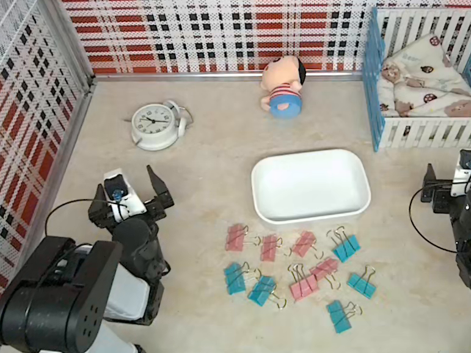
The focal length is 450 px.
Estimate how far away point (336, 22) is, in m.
1.172
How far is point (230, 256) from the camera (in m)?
0.911
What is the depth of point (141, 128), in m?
1.065
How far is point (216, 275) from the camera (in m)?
0.886
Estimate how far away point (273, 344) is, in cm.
81.2
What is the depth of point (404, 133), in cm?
104.5
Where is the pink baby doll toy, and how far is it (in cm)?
(283, 76), 113.1 cm
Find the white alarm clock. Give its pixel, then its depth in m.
(156, 127), 1.076 m
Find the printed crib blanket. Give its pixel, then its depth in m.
(421, 79), 1.191 m
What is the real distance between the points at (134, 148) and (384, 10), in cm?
70.4
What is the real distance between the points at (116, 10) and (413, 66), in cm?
77.3
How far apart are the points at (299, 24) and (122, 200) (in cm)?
66.5
